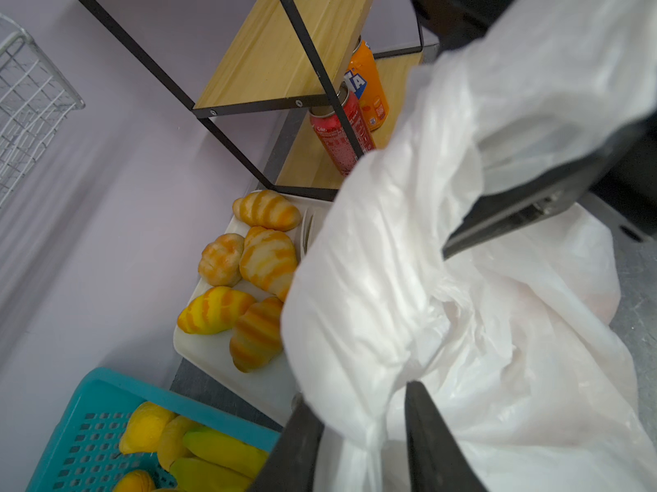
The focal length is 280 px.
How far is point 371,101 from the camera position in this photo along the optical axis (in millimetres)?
392

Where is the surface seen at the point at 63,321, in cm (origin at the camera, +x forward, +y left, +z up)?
(37.0, 31.2, -8.3)

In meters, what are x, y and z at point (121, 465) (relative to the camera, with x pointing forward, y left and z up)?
(0.382, 0.255, -0.257)

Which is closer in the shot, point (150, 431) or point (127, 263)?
point (150, 431)

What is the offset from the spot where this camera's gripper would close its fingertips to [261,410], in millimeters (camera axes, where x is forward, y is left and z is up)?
(250, 88, -134)

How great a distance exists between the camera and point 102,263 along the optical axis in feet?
1.297

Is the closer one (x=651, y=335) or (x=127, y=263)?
(x=651, y=335)

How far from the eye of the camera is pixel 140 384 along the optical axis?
0.321 m

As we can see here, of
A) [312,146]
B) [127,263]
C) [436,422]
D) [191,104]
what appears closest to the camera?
[436,422]

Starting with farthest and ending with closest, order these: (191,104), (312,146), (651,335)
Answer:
(312,146), (191,104), (651,335)

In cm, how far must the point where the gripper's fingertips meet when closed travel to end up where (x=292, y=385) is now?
27.7

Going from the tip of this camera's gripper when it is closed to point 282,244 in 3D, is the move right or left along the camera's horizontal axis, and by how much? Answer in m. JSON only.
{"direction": "left", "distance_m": 0.072}

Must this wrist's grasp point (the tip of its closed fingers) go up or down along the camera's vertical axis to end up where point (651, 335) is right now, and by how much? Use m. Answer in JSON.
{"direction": "down", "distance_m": 0.025}

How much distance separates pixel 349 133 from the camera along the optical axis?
0.972 feet

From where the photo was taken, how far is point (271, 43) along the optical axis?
0.341 metres

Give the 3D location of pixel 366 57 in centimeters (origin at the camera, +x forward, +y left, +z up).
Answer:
(35.6, -5.1, 23.2)

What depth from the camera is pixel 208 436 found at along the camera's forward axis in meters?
0.322

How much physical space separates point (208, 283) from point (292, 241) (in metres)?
0.140

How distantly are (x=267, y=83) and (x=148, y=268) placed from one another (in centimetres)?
30.7

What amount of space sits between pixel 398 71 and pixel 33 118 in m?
0.460

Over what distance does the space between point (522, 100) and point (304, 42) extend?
0.714 ft

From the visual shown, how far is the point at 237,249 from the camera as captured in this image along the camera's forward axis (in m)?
0.434

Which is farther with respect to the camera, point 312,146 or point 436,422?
point 312,146

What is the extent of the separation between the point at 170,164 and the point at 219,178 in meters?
0.083

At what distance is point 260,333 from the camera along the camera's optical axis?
1.143ft

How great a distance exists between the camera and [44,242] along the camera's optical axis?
351 mm

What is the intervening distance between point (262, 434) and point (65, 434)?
0.268 m
